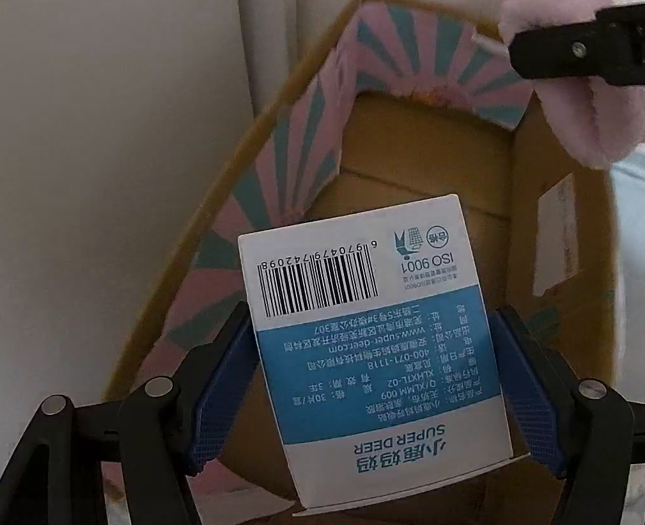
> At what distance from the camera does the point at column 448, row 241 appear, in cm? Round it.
About 11 cm
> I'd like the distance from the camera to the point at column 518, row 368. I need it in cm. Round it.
About 9 cm
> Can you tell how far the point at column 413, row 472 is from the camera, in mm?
About 99 mm
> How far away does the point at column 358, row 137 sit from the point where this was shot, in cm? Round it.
About 30 cm
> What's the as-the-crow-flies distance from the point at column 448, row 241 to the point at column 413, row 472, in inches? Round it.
About 3 in
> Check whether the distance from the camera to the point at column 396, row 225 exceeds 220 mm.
No
